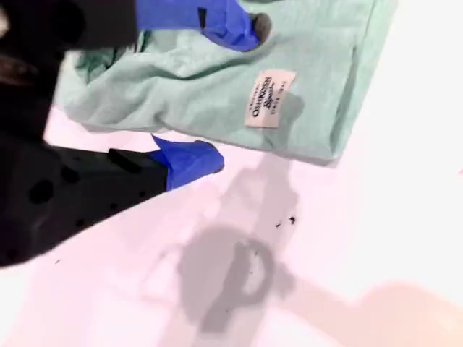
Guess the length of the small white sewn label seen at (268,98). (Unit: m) Approx. 0.029 m
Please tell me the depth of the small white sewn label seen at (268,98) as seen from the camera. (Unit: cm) Approx. 13.9 cm
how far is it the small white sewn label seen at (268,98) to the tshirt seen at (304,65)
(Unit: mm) Approx. 21 mm
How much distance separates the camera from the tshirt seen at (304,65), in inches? Approx. 5.2 in
